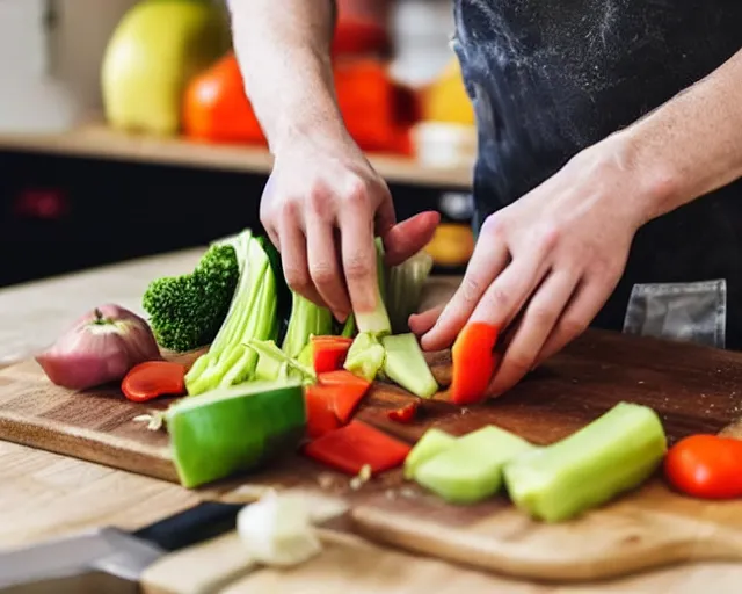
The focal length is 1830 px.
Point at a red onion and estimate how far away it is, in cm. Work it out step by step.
Position in the image: (99, 348)
Opposite edges: (44, 370), (151, 330)
Apparent size = √((151 - 44)² + (370 - 330)²) = 114 px
Actual size ≈ 9.2 cm
Depth = focal length × actual size / apparent size = 1830 × 9.2 / 114 = 147.7 cm
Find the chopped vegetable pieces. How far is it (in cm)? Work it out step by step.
Position in the image: (588, 464)
Opposite edges: (514, 501), (662, 427)
Apparent size = √((662 - 514)² + (501 - 427)²) = 165 px
Actual size ≈ 11.5 cm
Depth = focal length × actual size / apparent size = 1830 × 11.5 / 165 = 127.5 cm
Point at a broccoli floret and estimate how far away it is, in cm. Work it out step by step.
Position in the image: (193, 301)
Opposite edges: (158, 342), (234, 251)
Apparent size = √((234 - 158)² + (342 - 251)²) = 119 px
Actual size ≈ 10.4 cm
Depth = focal length × actual size / apparent size = 1830 × 10.4 / 119 = 159.9 cm
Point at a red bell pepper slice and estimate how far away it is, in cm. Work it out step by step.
Position in the image: (357, 449)
Opposite edges: (304, 448), (409, 450)
Apparent size = √((409 - 304)² + (450 - 448)²) = 105 px
Actual size ≈ 7.7 cm
Depth = focal length × actual size / apparent size = 1830 × 7.7 / 105 = 134.2 cm
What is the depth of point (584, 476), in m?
1.249
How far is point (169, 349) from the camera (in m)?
1.596
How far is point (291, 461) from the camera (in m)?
1.342
